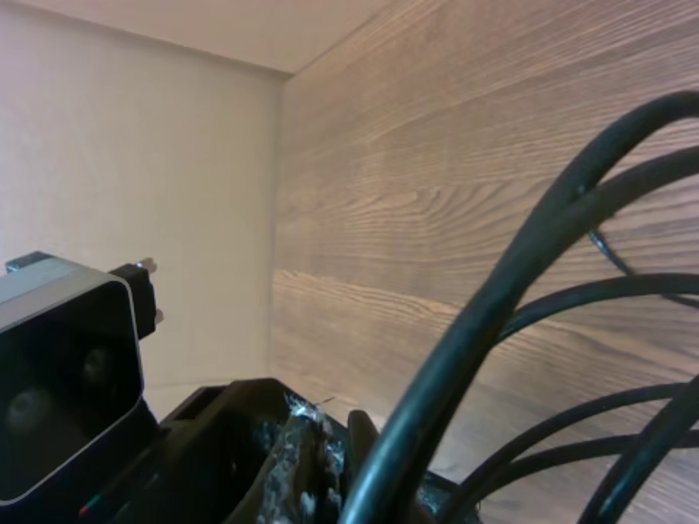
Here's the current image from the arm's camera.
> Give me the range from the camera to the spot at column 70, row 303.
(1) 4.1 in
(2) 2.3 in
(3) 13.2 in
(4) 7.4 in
(1)
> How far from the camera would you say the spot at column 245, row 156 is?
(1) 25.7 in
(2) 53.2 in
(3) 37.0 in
(3)
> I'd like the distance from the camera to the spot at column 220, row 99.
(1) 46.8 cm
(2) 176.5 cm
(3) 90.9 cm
(3)
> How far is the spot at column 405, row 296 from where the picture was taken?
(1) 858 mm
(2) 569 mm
(2)
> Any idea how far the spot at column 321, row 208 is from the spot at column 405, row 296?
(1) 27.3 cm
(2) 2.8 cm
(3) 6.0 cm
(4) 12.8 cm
(1)
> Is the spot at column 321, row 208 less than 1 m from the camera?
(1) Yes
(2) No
(1)
